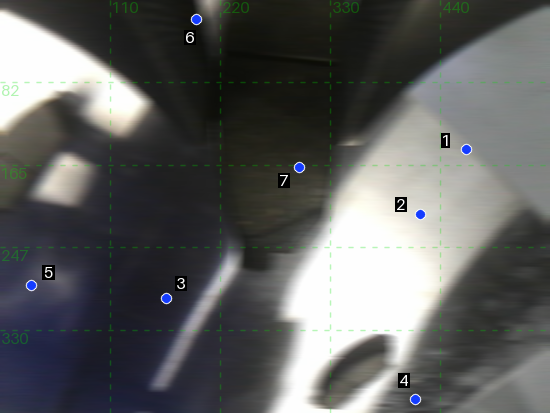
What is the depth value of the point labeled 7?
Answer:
11.3 centimetres.
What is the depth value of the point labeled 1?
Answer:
30.5 centimetres.
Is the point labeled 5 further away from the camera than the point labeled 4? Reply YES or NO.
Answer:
NO.
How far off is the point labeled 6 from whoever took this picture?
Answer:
10.3 centimetres.
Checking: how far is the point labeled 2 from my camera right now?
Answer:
32.8 centimetres.
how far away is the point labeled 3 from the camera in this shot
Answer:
36.5 centimetres.
